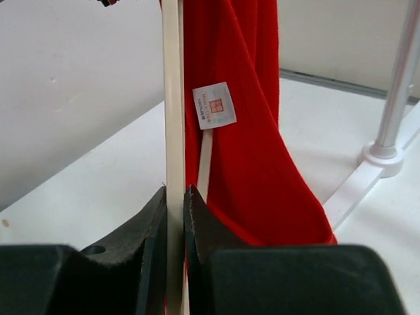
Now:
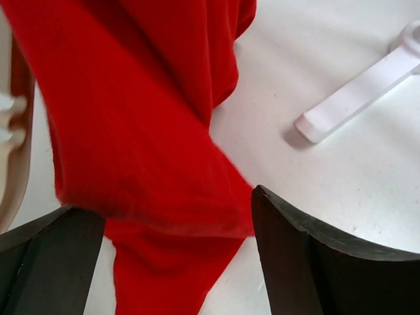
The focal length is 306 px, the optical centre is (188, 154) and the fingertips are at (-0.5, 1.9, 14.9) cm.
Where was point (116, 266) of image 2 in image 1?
out of view
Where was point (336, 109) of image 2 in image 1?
[332, 212]
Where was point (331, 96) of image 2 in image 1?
[326, 203]
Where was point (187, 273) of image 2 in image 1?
out of view
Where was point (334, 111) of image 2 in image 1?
[331, 213]
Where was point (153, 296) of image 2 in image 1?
out of view
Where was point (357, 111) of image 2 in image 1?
[348, 211]
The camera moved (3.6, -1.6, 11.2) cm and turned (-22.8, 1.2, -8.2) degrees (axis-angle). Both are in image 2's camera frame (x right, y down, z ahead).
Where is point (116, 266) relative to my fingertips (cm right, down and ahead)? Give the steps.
In image 1: out of view, so can't triangulate
Estimated depth ≈ 27.5 cm
Right of the camera = (x - centre x) × depth / focal length = (116 - 188) × 27.5 / 306 = -6.5 cm
Down from the camera = (y - centre y) × depth / focal length = (266 - 154) × 27.5 / 306 = 10.1 cm
From the fingertips = (right, down, depth) - fingertips = (-6.5, 10.1, 27.5) - (-0.5, 1.9, 14.9) = (-6.0, 8.2, 12.6) cm
Would the fingertips close on that exact spot? no
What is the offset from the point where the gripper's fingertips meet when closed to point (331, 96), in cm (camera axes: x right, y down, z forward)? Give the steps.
In image 1: (326, 203)
Lens distortion: small
With the camera's turn undone = (326, 203) rotated by (22.8, -1.2, 8.2) degrees = (319, 99)
Shift in x = 319 - 331 = -12 px
Pixels from centre = 319 - 188 = 131 px
Depth = (focal length × move right - pixels from centre × move ahead) / shift = (306 × 3.6 - 131 × 11.2) / (-12) = (1101.6 - 1467.2) / (-12) = -365.6 / (-12) = 30.5 cm
Right of the camera = (x - centre x) × depth / focal length = (331 - 188) × 30.5 / 306 = 14.3 cm
Down from the camera = (y - centre y) × depth / focal length = (96 - 154) × 30.5 / 306 = -5.8 cm
From the fingertips = (right, down, depth) - fingertips = (14.3, -5.8, 30.5) - (-0.5, 1.9, 14.9) = (14.8, -7.7, 15.6) cm
Would the fingertips close on that exact spot? no
